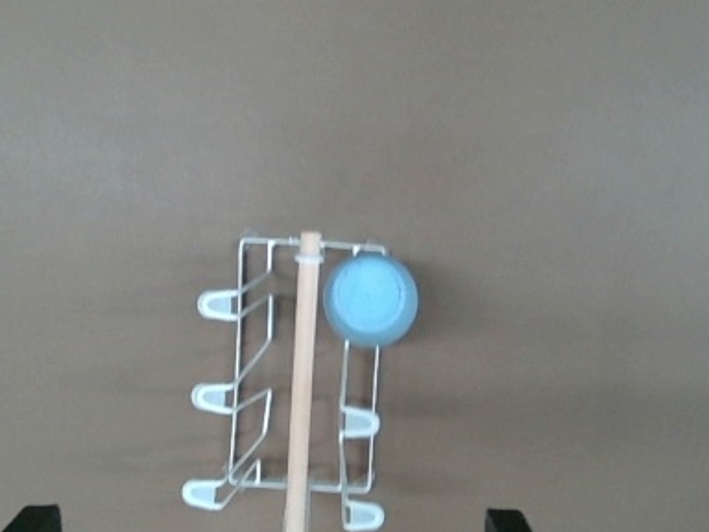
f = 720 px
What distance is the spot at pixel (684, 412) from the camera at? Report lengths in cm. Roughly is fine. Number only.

68

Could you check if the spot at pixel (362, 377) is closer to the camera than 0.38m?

nope

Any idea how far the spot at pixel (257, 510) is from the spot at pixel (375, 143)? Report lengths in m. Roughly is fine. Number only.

0.36

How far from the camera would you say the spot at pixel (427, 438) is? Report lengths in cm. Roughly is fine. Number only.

67

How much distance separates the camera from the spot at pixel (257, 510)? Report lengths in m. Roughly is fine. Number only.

0.67

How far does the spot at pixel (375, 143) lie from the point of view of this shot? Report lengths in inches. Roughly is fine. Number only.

26

